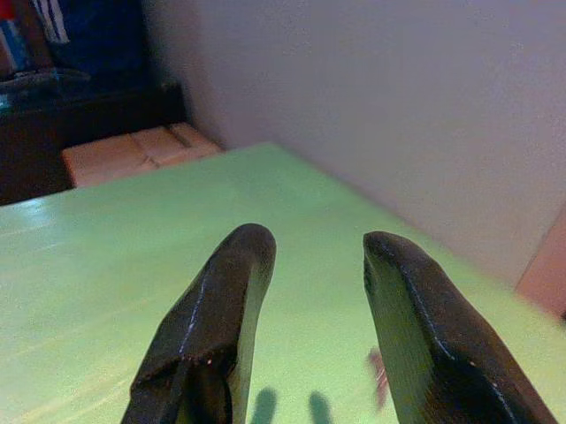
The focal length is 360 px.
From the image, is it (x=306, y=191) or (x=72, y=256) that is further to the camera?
(x=306, y=191)

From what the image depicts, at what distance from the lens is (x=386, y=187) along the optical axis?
1.532ft

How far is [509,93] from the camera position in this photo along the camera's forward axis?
0.309 m

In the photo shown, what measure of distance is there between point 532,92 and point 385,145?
17.4cm

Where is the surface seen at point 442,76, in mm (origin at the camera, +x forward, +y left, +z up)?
(356, -156, 136)

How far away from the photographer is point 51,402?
26.0 cm

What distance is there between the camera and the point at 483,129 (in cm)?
33.8

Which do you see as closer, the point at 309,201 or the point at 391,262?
the point at 391,262

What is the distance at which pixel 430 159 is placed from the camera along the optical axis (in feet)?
1.308

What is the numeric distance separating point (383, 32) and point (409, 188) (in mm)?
181

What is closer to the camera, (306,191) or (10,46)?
(306,191)

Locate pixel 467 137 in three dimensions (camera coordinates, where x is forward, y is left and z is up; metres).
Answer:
(0.354, -0.180, 0.075)

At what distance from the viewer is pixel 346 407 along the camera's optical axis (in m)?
0.267

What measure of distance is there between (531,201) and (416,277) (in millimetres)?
320

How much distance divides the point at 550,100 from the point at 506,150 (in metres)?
0.054

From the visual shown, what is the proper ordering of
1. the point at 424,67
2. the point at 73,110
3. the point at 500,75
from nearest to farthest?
the point at 500,75 → the point at 424,67 → the point at 73,110

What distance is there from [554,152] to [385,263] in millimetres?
297

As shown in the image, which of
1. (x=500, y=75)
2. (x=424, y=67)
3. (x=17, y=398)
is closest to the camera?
(x=17, y=398)

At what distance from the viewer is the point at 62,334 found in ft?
1.013

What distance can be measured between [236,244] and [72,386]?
268 mm

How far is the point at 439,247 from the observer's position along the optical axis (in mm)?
424

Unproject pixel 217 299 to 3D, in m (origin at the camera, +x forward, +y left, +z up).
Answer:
(0.066, 0.012, -0.016)

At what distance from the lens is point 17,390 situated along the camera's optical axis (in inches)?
10.47
